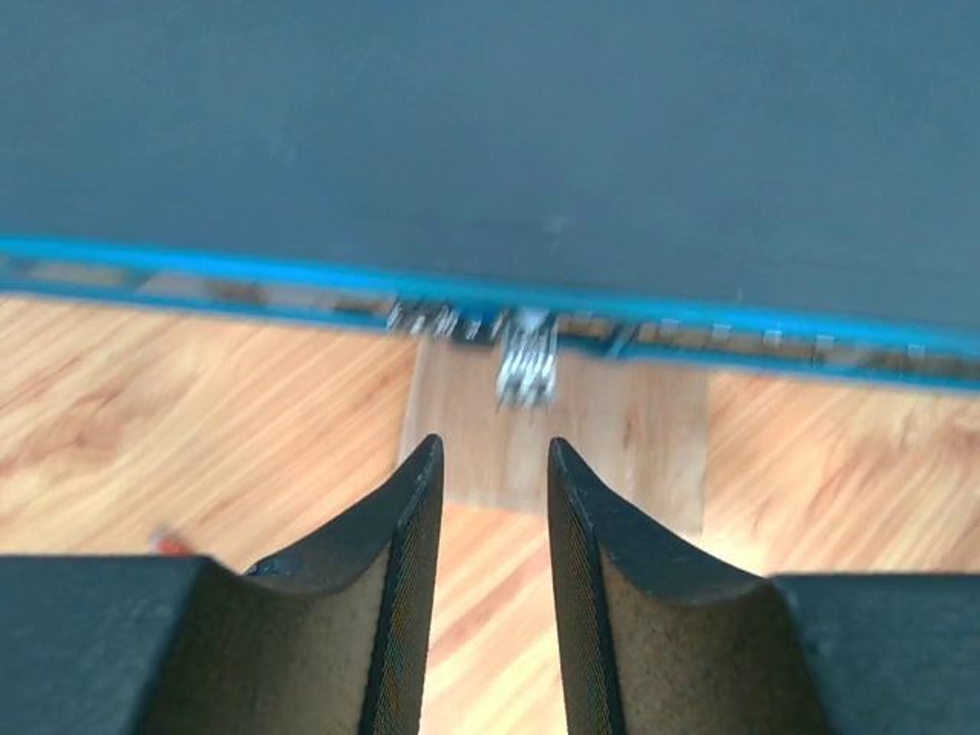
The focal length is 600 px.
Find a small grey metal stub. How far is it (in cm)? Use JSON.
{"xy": [529, 366], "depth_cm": 15.0}
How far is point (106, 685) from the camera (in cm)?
3.0
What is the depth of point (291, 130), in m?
0.156
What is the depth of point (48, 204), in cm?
15.0
